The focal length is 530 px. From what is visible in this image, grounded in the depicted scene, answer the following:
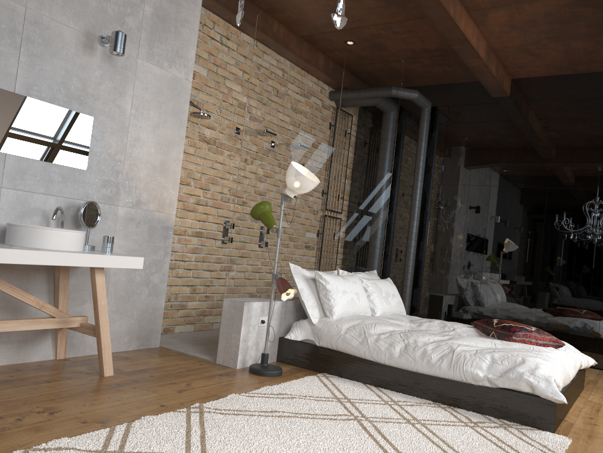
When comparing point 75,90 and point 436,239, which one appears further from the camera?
point 436,239

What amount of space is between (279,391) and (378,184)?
11.0ft

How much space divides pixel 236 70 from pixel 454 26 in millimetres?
2212

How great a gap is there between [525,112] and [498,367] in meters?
4.16

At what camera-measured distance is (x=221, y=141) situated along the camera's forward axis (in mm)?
5492

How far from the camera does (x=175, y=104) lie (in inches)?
172

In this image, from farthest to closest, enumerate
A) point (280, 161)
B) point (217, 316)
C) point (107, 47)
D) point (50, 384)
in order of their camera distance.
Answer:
point (217, 316)
point (280, 161)
point (107, 47)
point (50, 384)

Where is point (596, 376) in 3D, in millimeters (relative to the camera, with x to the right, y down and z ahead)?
(2988, 1517, 5409)

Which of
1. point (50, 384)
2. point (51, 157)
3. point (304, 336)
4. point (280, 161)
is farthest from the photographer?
point (280, 161)

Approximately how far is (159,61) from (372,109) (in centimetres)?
257

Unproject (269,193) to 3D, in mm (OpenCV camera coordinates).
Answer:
(-265, -277, 4476)

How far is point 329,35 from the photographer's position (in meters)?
5.08

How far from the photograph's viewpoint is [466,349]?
3705 mm

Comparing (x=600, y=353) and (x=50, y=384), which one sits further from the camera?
(x=600, y=353)

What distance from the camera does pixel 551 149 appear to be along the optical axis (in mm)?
6376

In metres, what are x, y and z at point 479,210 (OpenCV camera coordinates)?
(2.26, -0.20, 6.77)

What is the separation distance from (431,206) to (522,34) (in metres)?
2.43

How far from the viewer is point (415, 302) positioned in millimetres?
7103

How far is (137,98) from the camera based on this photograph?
4.05 meters

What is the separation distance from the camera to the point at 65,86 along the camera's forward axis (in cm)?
356

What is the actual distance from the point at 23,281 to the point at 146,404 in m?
1.24

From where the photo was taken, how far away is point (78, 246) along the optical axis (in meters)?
3.23

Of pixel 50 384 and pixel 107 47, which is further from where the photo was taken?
pixel 107 47
